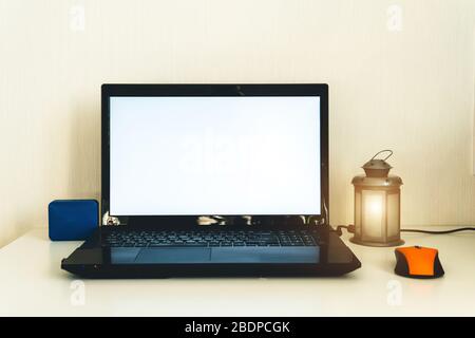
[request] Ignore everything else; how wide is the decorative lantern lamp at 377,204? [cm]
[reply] Approximately 7.6cm
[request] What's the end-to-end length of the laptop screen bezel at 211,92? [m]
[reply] Approximately 0.384m
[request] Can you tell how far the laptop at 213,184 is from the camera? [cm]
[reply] Approximately 136.7cm
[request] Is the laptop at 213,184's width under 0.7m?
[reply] Yes
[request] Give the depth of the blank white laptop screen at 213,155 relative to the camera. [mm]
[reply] Approximately 1369mm
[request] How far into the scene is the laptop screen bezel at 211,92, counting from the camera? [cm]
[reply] Approximately 136.5cm
